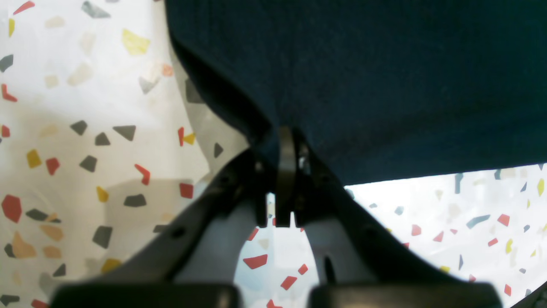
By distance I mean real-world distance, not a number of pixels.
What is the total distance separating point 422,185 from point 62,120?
0.698 ft

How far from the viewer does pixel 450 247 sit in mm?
169

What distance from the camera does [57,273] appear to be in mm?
124

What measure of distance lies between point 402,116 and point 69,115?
0.601 ft

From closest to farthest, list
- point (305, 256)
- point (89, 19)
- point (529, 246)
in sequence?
point (89, 19)
point (305, 256)
point (529, 246)

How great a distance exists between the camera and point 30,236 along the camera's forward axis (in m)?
0.119

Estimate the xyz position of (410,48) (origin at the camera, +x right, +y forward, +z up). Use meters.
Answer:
(0.078, 0.136, 0.063)

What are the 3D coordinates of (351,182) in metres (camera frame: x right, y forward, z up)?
(0.046, 0.143, -0.016)

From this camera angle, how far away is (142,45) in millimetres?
116

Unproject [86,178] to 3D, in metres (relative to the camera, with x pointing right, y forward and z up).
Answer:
(-0.100, 0.120, -0.012)

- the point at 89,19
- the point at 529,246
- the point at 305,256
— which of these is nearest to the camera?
the point at 89,19

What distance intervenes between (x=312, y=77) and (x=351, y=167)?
5.8 centimetres

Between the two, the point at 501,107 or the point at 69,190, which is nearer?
the point at 69,190

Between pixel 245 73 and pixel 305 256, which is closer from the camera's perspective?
pixel 245 73

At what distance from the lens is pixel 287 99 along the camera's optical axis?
130 millimetres

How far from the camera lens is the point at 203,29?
0.373 feet

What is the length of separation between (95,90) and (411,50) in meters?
0.174

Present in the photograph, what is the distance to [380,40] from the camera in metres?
0.132

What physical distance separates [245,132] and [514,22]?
181 millimetres

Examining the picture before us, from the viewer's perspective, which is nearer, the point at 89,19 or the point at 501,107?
the point at 89,19

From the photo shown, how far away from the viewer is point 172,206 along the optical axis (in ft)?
0.426

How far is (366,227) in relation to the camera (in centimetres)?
6.6

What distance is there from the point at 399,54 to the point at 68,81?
0.178 metres
